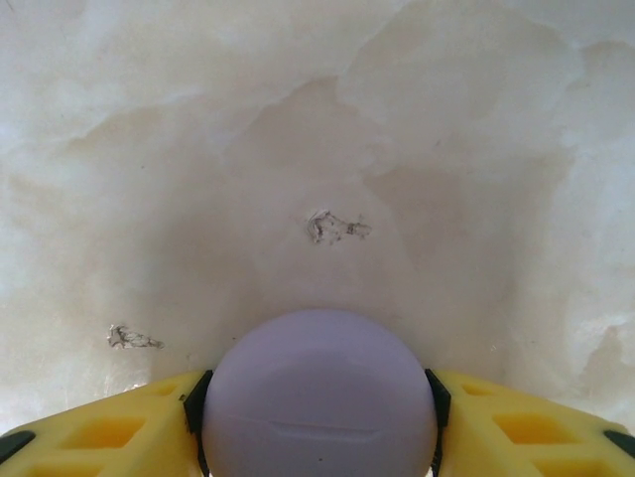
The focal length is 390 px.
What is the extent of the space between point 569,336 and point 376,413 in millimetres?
54

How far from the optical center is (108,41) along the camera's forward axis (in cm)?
7.8

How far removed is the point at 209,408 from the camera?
7.9cm

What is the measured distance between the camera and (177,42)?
7.8 cm

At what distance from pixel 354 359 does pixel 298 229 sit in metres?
0.030

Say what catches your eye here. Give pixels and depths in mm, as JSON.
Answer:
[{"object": "lilac case", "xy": [317, 369], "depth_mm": 73}]

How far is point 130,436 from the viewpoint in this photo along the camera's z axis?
7.1 centimetres

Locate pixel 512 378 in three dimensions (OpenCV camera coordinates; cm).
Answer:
(4.8, 3.3, 9.5)

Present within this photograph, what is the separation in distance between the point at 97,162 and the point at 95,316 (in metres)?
0.035

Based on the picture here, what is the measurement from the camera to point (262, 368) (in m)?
0.074

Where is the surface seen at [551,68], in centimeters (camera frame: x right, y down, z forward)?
(4.9, -3.6, 8.1)

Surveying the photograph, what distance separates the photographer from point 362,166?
0.084 meters

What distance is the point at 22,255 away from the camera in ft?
0.282

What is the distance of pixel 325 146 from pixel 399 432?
59mm

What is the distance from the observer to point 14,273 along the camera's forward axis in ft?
0.285
